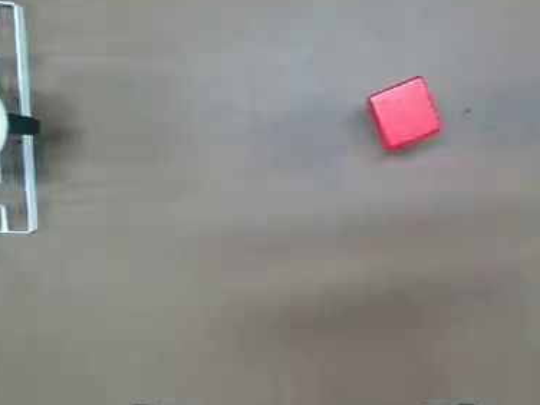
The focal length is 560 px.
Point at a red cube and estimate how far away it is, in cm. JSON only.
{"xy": [404, 115], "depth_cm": 45.6}
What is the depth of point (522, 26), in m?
0.549
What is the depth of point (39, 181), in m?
0.575
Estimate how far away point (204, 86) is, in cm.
55.8
